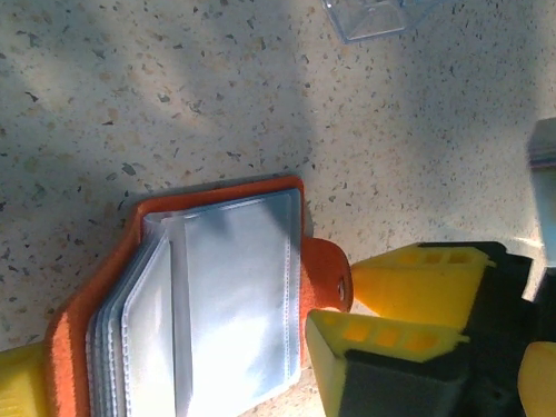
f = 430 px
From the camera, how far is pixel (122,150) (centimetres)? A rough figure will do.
~14 centimetres
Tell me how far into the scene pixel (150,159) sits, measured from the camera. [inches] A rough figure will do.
~6 inches
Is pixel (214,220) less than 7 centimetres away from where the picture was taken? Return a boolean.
false
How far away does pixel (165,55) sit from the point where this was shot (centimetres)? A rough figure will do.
~14 centimetres
